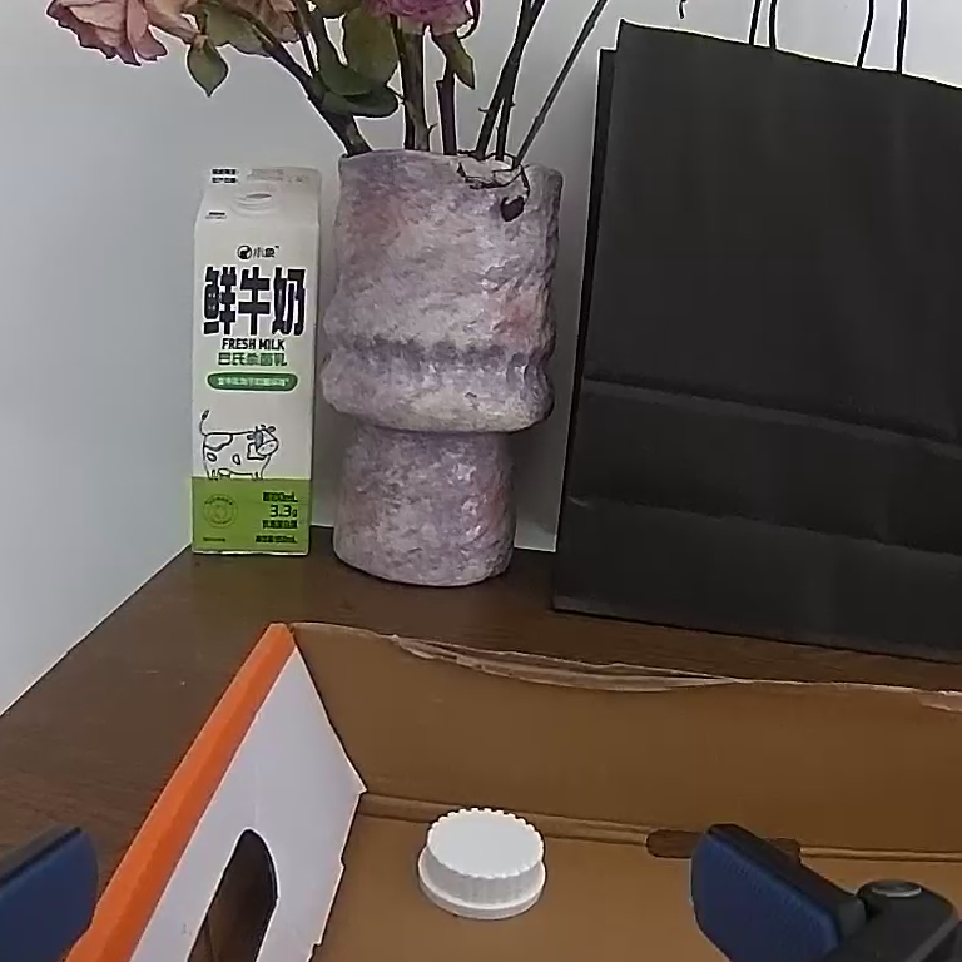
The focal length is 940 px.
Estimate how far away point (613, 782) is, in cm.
31.7
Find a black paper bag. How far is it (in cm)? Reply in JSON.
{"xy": [794, 365], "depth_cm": 46.0}
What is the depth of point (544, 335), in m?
0.504
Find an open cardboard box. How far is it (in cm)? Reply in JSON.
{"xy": [715, 735], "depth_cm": 30.6}
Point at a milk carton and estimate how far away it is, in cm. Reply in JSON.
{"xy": [254, 365], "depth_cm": 52.9}
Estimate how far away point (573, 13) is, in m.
0.487
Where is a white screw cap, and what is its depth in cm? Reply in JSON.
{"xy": [481, 863], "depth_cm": 28.6}
